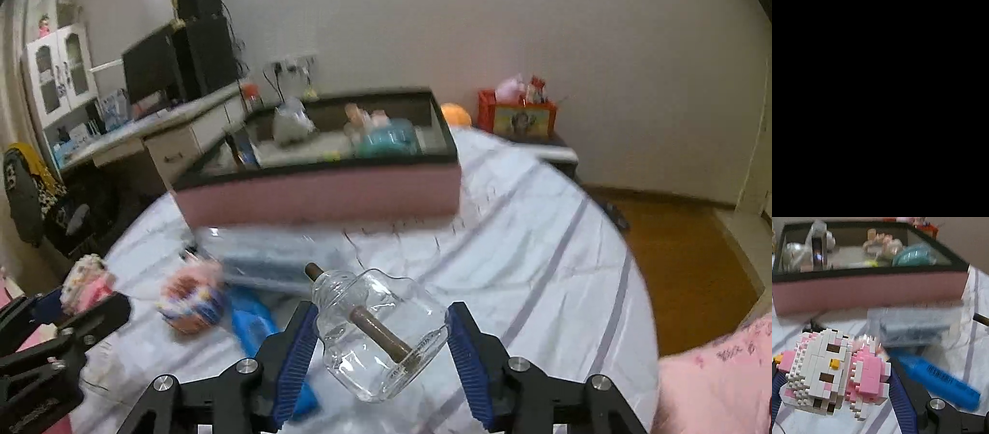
How far does the surface at column 811, row 418 lie from the point of view of this shot?
~15.2 centimeters
How far is the long pink box at column 869, row 289 to the surface at column 930, row 352?
~10.5 centimeters
Based on this photo, what's the distance between the surface at column 824, row 392 and the surface at column 835, row 336?
~2.9 centimeters
Based on this photo, what's the distance between the surface at column 845, row 304 and the surface at column 811, row 418?
~15.1 centimeters
Please report the distance between the lens and the long pink box at column 869, row 289.
~26.1 centimeters
camera to the surface at column 835, row 336 distance pls
~10.3 centimeters
please estimate depth for the surface at column 824, row 392
~8.6 centimeters
Depth ordering question: the surface at column 930, row 352 in front of the surface at column 781, row 424 relative to the camera?
no
